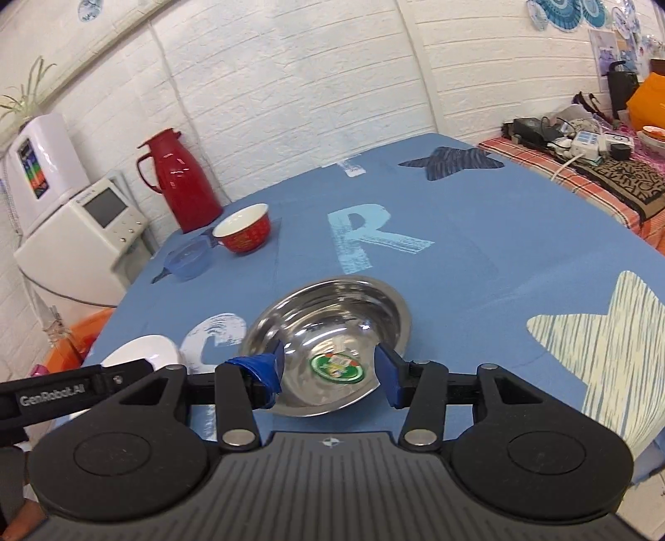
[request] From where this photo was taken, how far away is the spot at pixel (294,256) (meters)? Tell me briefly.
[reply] Around 0.464 metres.
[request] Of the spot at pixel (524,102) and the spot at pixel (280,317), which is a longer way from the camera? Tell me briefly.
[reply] The spot at pixel (524,102), by depth.
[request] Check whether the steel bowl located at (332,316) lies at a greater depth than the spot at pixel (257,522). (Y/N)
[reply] Y
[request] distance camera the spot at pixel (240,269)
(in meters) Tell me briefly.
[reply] 0.493 metres.
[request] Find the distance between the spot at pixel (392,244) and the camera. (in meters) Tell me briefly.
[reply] About 0.399 metres.
